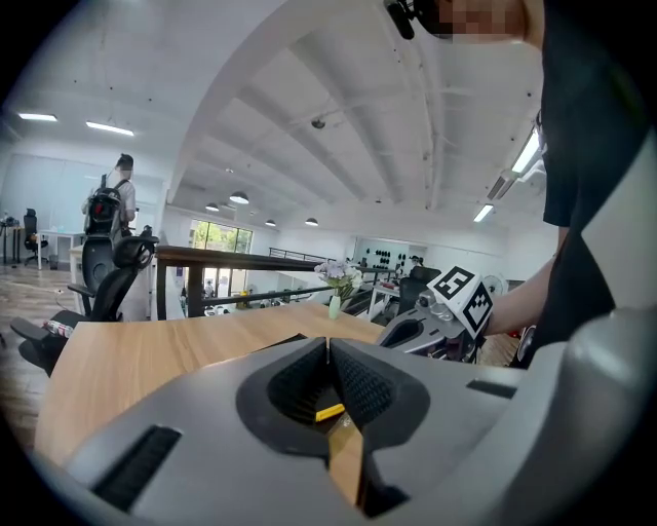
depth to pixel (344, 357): 8.7 centimetres
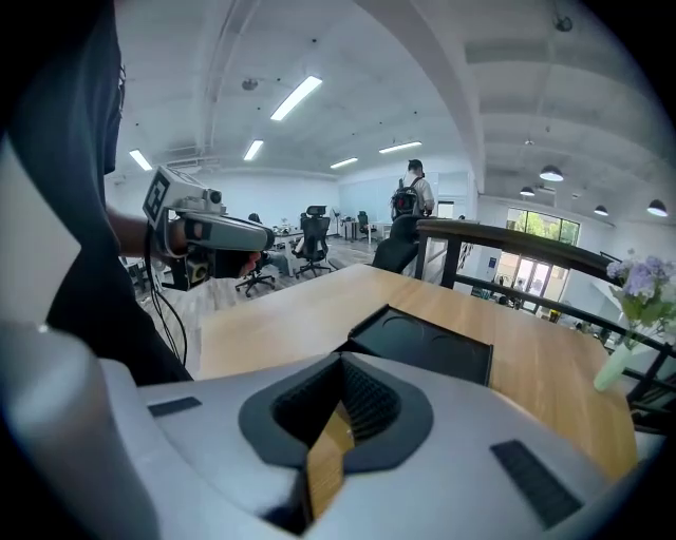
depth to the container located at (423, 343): 26.2 centimetres
